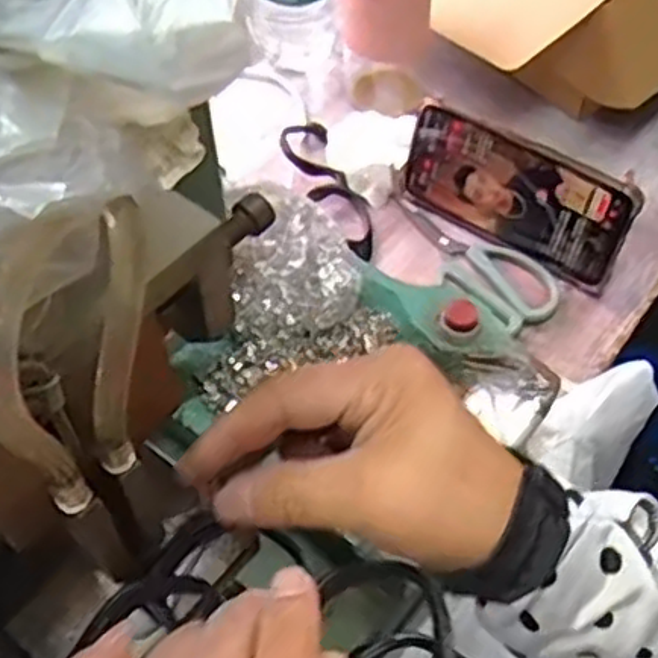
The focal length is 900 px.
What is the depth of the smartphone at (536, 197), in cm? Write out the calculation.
Edges: (411, 145), (622, 245)
Actual size parallel to the image plane ≈ 16.3 cm
Size in the image = √((622 − 411)² + (245 − 145)²) = 233 px
Distance = focal length × actual size ÷ size in the image = 900 × 16.3 ÷ 233 = 63.0 cm
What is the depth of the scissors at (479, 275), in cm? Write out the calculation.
Edges: (400, 200), (547, 320)
Actual size parallel to the image plane ≈ 13.5 cm
Size in the image = √((547 − 400)² + (320 − 200)²) = 190 px
Distance = focal length × actual size ÷ size in the image = 900 × 13.5 ÷ 190 = 63.9 cm
